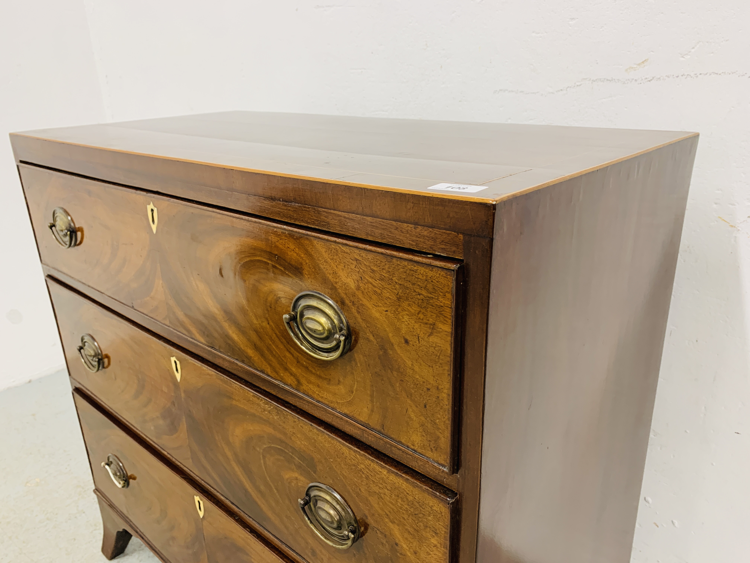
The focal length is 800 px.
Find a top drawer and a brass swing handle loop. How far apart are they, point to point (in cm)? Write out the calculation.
Top drawer: at (262, 288), depth ≈ 85.6 cm
Brass swing handle loop: at (319, 326), depth ≈ 79.5 cm
Difference across the image ≈ 7.4 cm
Depth difference = 85.6 - 79.5 = 6.1 cm
Total distance = √(difference across the image² + depth difference²) = √(7.4² + 6.1²) = 9.6 cm
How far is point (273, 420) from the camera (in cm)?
92.3
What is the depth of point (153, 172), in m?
0.947
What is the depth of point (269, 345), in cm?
88.8
